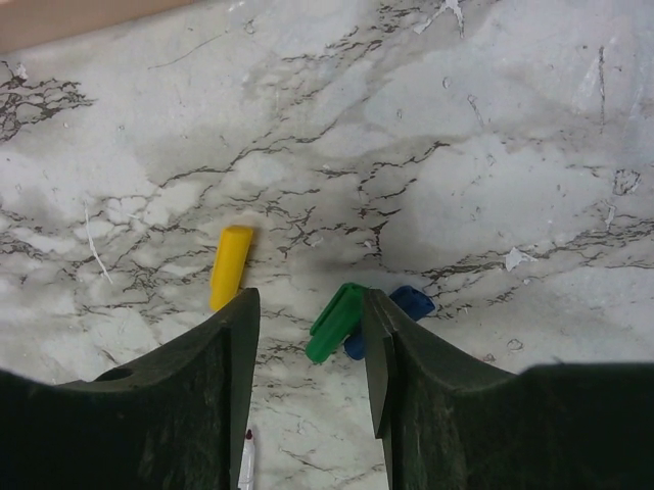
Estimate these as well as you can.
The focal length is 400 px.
Operator: For the yellow cap, what's the left/right correction for the gripper?
Robot: 3.1 centimeters left
Operator: The yellow cap is how far from the camera?
Robot: 16.7 centimeters
